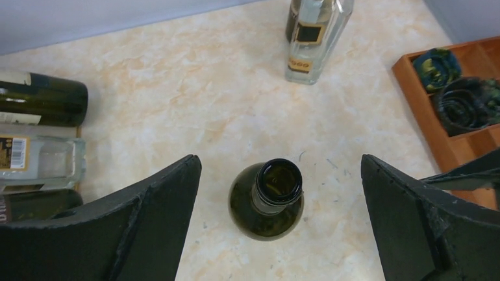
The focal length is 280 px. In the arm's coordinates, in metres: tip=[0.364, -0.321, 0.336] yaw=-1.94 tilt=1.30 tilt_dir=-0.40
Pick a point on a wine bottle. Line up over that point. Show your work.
Wine bottle: pixel (43, 99)
Spot straight below the gripper: (275, 171)
Offset right in the picture ≈ -0.297 m
Offset up in the picture ≈ 0.144 m
Picture right, in the arm's axes = (cos(yaw), sin(yaw)) = (cos(-1.94), sin(-1.94)) = (-0.361, -0.933)
Picture up, in the arm's axes = (-sin(yaw), cos(yaw)) = (0.933, -0.361)
Move = offset right × picture right + offset up × picture up = -0.297 × (-0.361, -0.933) + 0.144 × (0.933, -0.361) = (0.242, 0.225) m
New position = tip + move = (0.364, -0.321) + (0.242, 0.225) = (0.606, -0.096) m
Distance to move = √(0.242² + 0.225²) = 0.330 m
Lined up already (within 0.02 m)? 0.330 ≥ 0.02, so no
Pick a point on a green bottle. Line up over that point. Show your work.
Green bottle: pixel (39, 204)
Spot straight below the gripper: (275, 171)
Offset right in the picture ≈ -0.268 m
Offset up in the picture ≈ 0.009 m (as if seen from straight overhead; perspective puts the point's pixel below the landing spot)
Picture right, in the arm's axes = (cos(yaw), sin(yaw)) = (cos(-1.94), sin(-1.94)) = (-0.361, -0.933)
Picture up, in the arm's axes = (-sin(yaw), cos(yaw)) = (0.933, -0.361)
Move = offset right × picture right + offset up × picture up = -0.268 × (-0.361, -0.933) + 0.009 × (0.933, -0.361) = (0.105, 0.247) m
New position = tip + move = (0.364, -0.321) + (0.105, 0.247) = (0.469, -0.074) m
Distance to move = √(0.105² + 0.247²) = 0.268 m
Lined up already (within 0.02 m)? 0.268 ≥ 0.02, so no
